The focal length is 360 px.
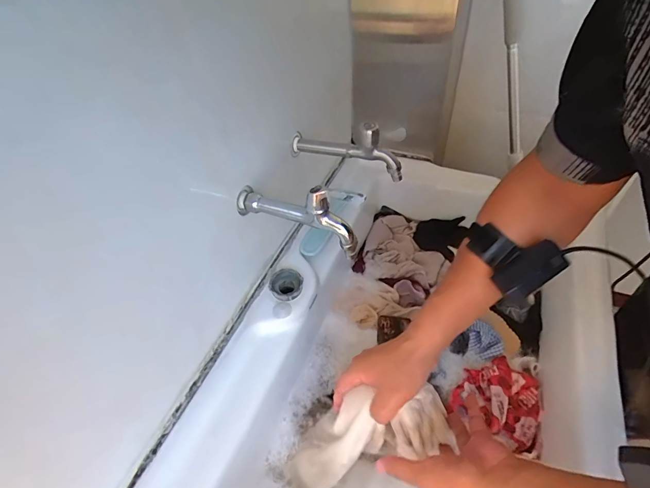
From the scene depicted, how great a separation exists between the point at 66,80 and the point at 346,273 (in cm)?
53.9

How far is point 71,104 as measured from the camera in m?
0.389

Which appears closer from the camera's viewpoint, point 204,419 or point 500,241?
point 500,241

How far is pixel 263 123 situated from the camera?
793 millimetres

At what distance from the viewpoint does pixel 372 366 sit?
16.00 inches

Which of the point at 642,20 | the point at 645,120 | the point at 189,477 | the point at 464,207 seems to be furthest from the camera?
the point at 464,207

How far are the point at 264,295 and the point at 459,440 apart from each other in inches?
12.84

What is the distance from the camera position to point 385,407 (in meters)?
0.380

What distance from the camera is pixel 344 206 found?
2.662 ft

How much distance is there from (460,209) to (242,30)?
54.2cm

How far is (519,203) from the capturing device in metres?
0.391

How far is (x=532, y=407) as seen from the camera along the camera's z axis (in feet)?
1.702

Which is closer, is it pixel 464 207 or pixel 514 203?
pixel 514 203

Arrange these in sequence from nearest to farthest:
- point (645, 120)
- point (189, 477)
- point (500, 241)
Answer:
point (645, 120) → point (500, 241) → point (189, 477)

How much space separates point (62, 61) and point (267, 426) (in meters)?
0.511

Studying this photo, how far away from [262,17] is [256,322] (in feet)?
1.499

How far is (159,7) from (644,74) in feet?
1.389

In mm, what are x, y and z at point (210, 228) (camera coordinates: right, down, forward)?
(-246, -34, 778)

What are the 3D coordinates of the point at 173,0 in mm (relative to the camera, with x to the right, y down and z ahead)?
(-157, -252, 374)

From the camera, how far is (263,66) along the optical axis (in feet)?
2.143

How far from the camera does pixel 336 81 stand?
832 mm

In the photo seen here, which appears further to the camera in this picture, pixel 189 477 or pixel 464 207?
pixel 464 207

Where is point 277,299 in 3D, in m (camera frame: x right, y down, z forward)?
(-0.072, 0.085, 0.552)
